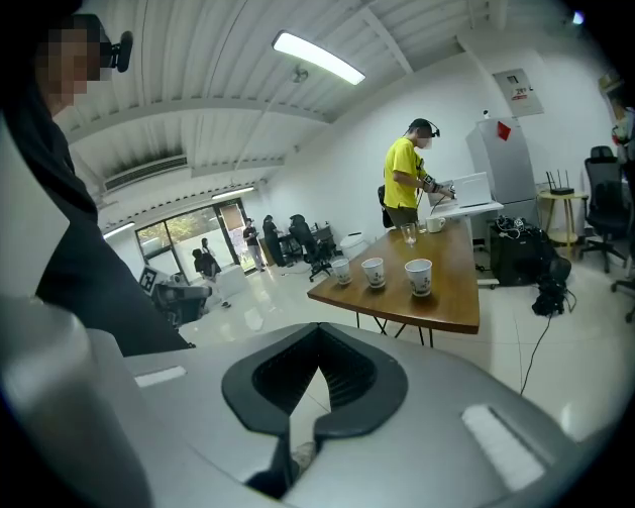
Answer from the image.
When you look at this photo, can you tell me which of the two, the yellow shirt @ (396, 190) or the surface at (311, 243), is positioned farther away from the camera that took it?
surface at (311, 243)

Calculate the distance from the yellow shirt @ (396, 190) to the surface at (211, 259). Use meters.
3.732

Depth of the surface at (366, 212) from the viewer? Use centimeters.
271.0

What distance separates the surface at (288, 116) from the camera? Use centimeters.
205.4

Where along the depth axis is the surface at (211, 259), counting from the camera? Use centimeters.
309.2

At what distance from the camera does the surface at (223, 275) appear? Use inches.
124.6

